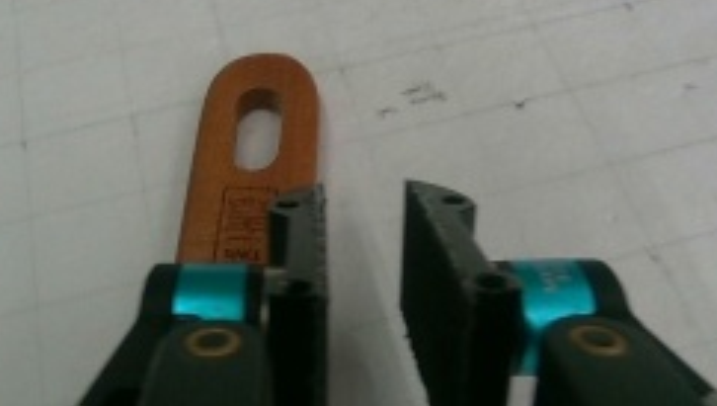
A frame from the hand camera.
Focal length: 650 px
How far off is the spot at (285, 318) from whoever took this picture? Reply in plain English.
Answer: From the lens, the spot at (285, 318) is about 2.8 inches away.
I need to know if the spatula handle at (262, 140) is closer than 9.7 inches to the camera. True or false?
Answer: True
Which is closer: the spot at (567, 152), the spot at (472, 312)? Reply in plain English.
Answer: Of the spot at (567, 152) and the spot at (472, 312), the lower depth value goes to the spot at (472, 312).
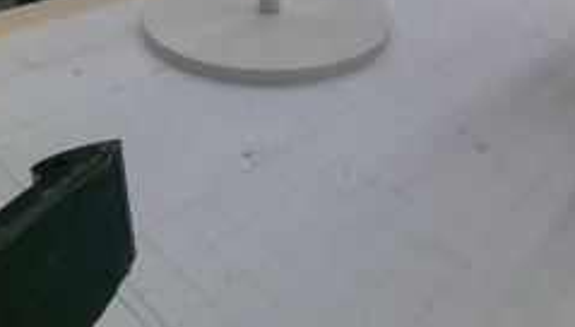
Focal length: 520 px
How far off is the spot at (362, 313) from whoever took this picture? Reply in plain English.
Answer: From the lens, the spot at (362, 313) is about 9.0 inches away.
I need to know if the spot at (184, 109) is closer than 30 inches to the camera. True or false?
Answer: True
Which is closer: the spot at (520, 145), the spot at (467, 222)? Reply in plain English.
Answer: Of the spot at (520, 145) and the spot at (467, 222), the lower depth value goes to the spot at (467, 222).
